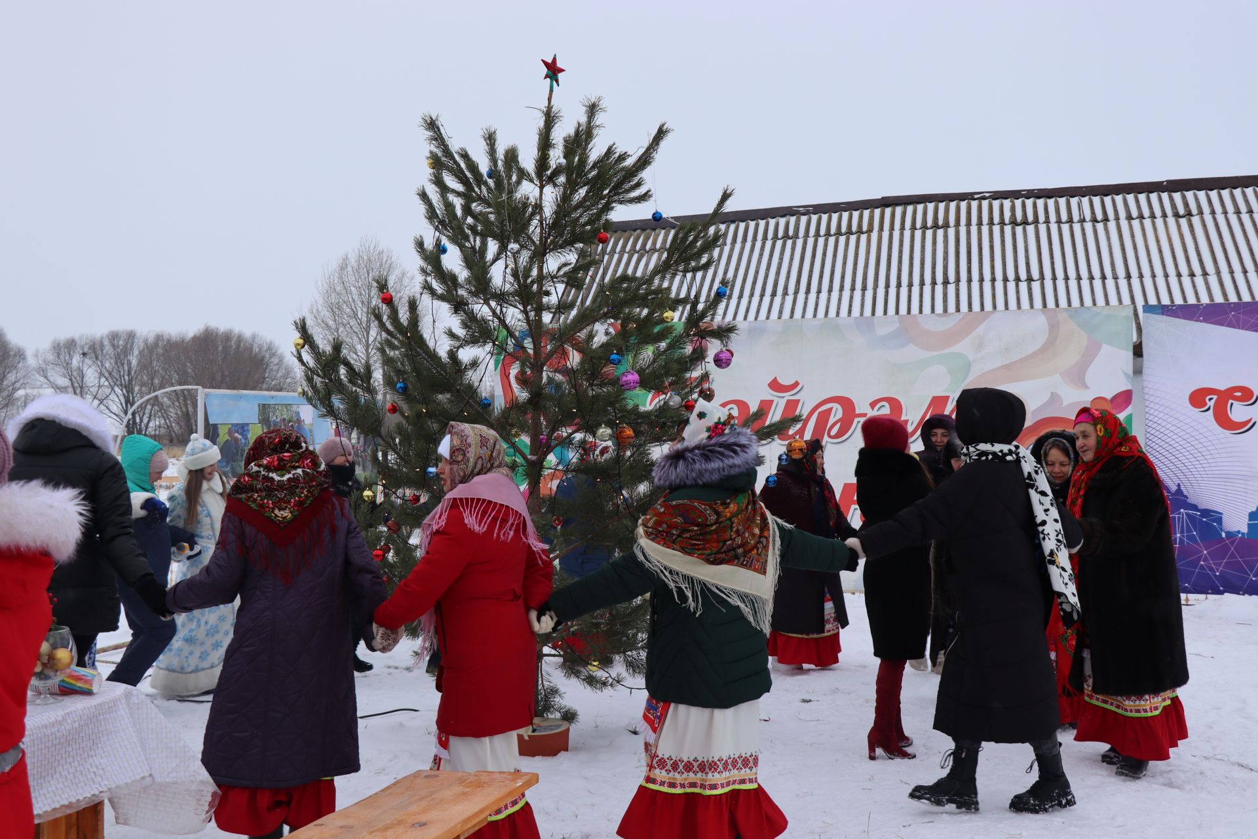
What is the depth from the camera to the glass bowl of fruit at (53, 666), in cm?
281.6
